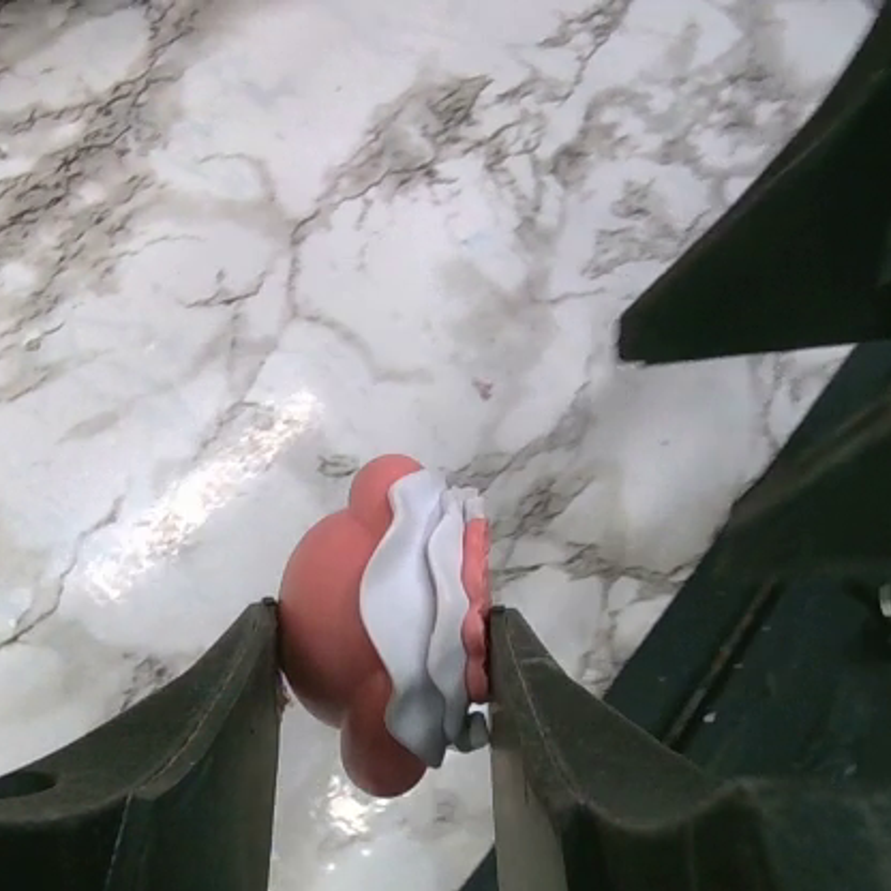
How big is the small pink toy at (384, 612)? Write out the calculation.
Real span ~ 5.7 cm
Edge pixels: (384, 457), (384, 795)
Apparent span = 795 - 457 = 338 px
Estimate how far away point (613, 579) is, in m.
0.32
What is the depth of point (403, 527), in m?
0.13
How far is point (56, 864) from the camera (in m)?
0.05
